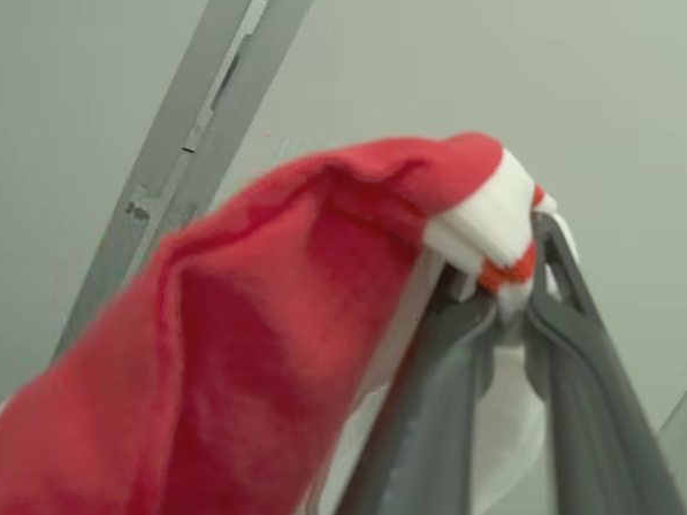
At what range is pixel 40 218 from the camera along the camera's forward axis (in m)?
0.63

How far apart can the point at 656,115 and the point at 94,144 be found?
2.214 ft

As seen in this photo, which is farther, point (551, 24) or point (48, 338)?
point (48, 338)

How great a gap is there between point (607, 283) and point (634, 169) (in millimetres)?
189

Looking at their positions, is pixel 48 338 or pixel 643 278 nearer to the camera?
pixel 48 338

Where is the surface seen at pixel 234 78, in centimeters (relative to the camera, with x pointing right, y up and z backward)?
(-10.5, 17.9, -58.1)

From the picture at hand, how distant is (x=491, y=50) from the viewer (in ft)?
1.98

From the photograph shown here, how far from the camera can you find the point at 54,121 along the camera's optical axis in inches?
22.97

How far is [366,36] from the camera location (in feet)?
1.89

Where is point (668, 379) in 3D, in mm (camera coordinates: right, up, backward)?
(602, -238, -965)

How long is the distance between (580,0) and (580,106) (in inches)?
5.24

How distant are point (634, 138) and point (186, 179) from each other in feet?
1.86

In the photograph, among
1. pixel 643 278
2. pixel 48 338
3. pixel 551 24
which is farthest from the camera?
pixel 643 278

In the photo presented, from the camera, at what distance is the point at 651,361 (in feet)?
3.05

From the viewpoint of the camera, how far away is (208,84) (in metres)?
0.58

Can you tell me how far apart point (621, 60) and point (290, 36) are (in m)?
0.41

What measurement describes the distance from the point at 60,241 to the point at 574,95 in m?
0.59

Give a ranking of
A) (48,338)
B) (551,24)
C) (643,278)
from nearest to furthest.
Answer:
(551,24) → (48,338) → (643,278)

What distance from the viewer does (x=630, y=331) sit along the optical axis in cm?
87.8

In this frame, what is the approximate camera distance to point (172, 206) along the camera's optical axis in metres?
0.64

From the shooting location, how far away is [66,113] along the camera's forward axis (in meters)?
0.58

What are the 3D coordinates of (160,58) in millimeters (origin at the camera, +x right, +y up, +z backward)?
(-168, 190, -565)
